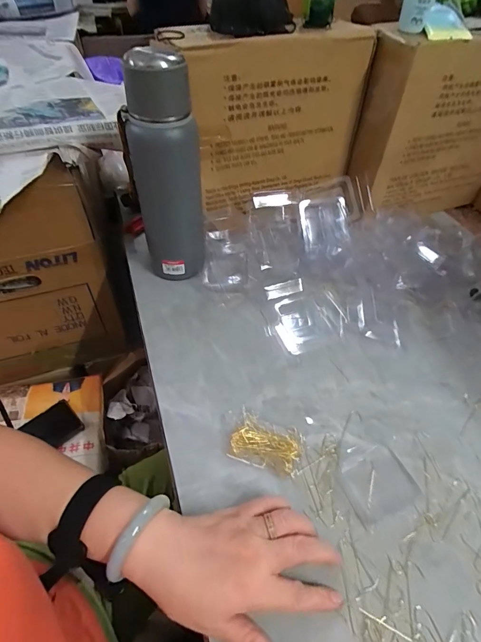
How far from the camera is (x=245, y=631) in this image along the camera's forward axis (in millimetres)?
264

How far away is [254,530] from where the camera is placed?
0.29 metres

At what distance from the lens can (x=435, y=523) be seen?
0.33 meters

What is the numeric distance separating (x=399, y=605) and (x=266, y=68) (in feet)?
1.95

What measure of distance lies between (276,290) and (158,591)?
1.244ft

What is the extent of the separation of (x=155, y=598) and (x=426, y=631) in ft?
0.70

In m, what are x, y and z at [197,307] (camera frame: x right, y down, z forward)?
(-0.062, -0.019, 0.516)

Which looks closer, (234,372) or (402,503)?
(402,503)

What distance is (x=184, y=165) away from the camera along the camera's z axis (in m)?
0.43

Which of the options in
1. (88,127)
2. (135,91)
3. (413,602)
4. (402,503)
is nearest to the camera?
(413,602)

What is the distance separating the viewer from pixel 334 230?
0.57m

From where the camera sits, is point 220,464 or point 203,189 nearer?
point 220,464

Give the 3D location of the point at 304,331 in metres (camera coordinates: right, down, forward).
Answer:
(0.088, 0.015, 0.490)

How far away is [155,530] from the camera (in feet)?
0.91

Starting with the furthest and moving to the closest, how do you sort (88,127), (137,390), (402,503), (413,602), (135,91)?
(137,390) → (88,127) → (135,91) → (402,503) → (413,602)

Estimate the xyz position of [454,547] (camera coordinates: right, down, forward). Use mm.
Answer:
(192, 203, 323)

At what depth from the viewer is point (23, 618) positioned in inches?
9.21

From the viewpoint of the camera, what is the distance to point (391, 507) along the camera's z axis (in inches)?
13.38

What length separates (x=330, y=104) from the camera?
53.2 centimetres

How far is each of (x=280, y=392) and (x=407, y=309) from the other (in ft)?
0.77

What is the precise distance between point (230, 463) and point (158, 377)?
0.431 feet

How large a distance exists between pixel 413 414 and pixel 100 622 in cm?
41.6

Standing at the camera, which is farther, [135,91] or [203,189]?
[203,189]
